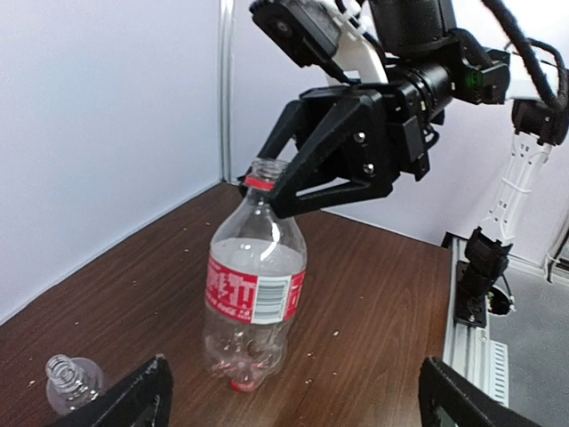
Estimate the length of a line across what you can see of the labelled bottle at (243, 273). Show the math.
Physical size ≈ 5.5 cm
Edges: (208, 269), (302, 280)
Size in pixels = sqrt((302 - 208)^2 + (280 - 269)^2) = 95 px
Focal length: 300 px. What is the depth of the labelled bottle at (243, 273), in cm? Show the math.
Distance = focal length * physical size / size in pixels = 300 * 5.5 / 95 = 17.4 cm
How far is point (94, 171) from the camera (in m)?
0.540
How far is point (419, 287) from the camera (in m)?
0.557
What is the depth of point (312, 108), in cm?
19.5
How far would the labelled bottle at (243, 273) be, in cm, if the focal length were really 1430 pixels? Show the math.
Distance = focal length * physical size / size in pixels = 1430 * 5.5 / 95 = 82.8 cm
